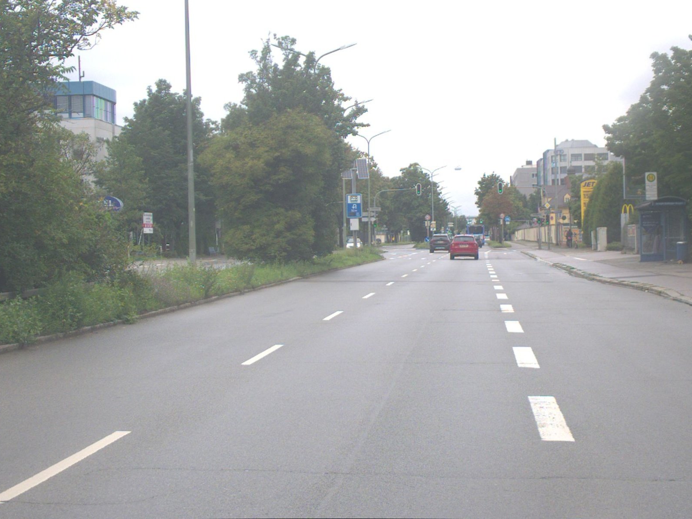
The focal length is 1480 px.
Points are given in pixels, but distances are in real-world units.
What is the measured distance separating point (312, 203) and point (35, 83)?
33.7m

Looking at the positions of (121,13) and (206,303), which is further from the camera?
(206,303)

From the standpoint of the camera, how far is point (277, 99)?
180 feet

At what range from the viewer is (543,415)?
12383 millimetres

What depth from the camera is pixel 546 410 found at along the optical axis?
12.8 m

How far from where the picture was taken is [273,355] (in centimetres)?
1844

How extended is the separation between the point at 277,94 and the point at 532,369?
39348mm

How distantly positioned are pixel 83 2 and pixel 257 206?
3231 cm

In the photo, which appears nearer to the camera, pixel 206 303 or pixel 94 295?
pixel 94 295

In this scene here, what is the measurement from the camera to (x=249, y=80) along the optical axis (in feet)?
179

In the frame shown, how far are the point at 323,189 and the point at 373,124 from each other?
845cm

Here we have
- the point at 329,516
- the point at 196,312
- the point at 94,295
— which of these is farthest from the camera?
the point at 196,312

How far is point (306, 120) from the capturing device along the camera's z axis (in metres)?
52.7

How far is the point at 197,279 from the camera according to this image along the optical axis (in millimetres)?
32235

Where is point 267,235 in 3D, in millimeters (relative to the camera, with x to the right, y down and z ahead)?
(-2744, -842, 51553)

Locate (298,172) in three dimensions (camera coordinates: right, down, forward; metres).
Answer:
(-1.68, -3.06, 52.35)

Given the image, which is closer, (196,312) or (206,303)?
(196,312)

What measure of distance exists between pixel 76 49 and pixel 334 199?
37983 mm

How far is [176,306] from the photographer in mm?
28088

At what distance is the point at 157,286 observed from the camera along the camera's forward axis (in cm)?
2636

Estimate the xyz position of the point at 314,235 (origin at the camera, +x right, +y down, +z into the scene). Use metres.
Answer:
(-1.12, -0.84, 52.53)

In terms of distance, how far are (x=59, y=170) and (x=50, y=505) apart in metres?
12.4

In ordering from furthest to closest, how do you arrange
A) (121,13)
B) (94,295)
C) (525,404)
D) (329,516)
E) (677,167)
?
1. (677,167)
2. (94,295)
3. (121,13)
4. (525,404)
5. (329,516)
